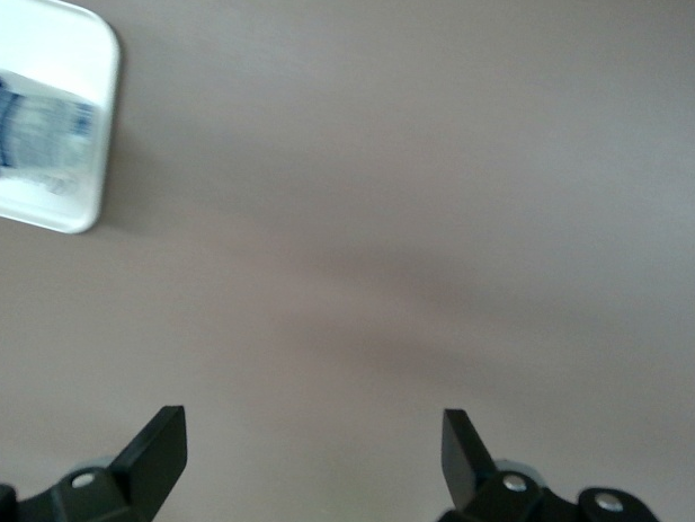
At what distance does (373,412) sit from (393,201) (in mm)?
260

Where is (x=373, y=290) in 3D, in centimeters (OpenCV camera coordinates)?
(2.9, 3.3, 49.3)

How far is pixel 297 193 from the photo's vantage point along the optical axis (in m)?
0.46

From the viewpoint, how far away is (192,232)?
1.550ft

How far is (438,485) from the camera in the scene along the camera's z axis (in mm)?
568

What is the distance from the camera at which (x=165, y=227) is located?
47.1 centimetres

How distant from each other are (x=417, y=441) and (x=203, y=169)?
413mm

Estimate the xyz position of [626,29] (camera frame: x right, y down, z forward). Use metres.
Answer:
(0.272, -0.225, 0.420)

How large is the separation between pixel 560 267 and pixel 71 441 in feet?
2.06

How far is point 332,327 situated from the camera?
50.5 cm

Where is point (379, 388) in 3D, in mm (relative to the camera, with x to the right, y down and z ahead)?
(38, 154, 527)

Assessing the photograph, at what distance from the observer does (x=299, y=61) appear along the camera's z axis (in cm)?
42.6

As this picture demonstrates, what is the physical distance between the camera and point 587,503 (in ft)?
0.32

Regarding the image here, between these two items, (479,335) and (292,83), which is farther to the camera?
(479,335)

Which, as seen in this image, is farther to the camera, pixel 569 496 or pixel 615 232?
pixel 569 496

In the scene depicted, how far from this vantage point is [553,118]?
0.44 metres

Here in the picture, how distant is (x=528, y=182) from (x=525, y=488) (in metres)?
0.41

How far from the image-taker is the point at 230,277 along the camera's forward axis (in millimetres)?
487

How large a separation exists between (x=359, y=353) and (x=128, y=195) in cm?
30.9

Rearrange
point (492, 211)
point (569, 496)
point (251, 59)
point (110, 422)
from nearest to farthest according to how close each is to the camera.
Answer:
point (251, 59) → point (492, 211) → point (110, 422) → point (569, 496)

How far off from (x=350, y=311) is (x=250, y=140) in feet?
0.71

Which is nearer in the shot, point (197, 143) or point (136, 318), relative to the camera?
point (197, 143)

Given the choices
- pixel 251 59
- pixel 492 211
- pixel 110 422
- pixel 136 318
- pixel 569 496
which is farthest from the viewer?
pixel 569 496
